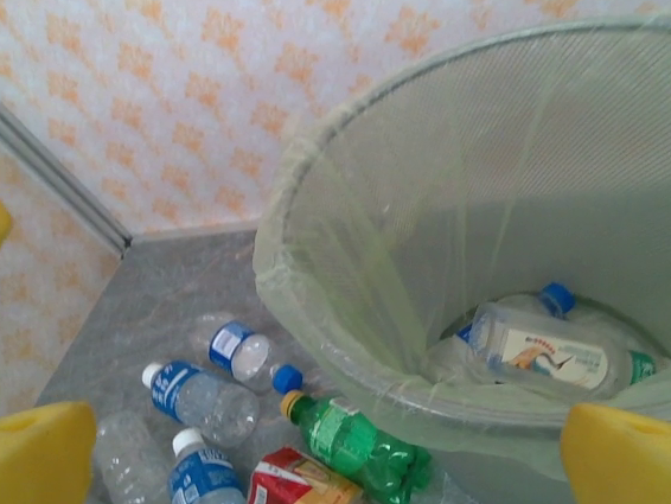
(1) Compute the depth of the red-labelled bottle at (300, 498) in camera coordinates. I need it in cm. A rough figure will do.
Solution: 38 cm
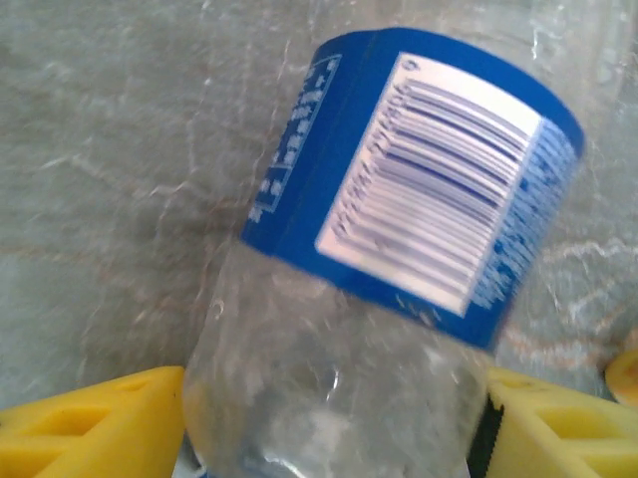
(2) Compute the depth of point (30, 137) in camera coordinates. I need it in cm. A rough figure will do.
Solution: 9 cm
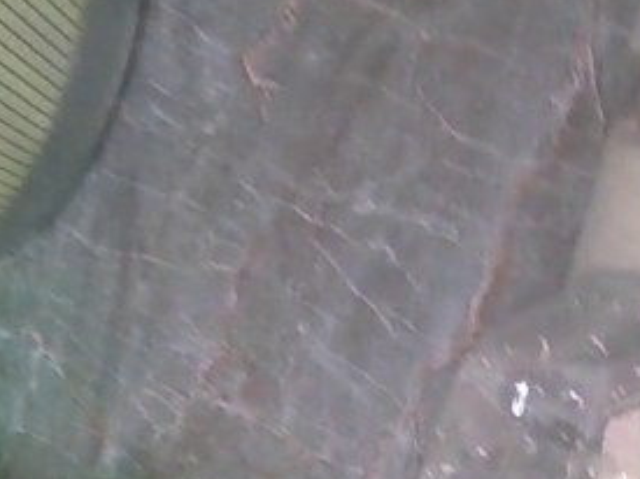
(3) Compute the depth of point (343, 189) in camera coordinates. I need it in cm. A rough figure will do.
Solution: 19 cm
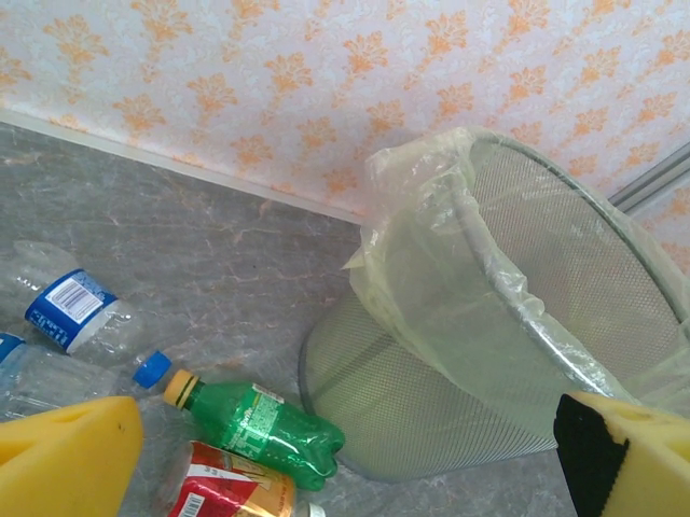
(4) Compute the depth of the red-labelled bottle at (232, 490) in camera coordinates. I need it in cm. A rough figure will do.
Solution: 31 cm
